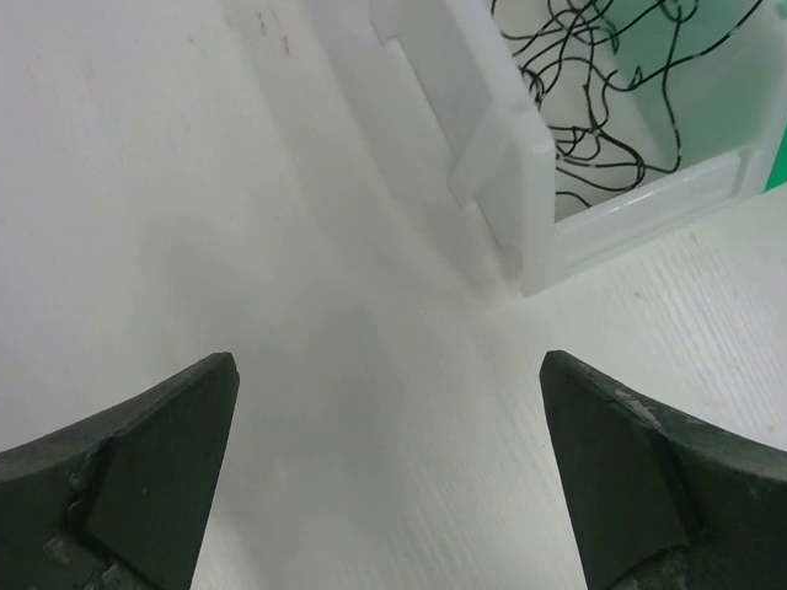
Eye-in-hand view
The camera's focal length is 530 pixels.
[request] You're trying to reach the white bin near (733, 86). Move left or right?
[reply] Right.
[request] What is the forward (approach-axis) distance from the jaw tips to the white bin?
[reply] 0.121m.
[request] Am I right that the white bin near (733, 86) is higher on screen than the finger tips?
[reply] Yes.
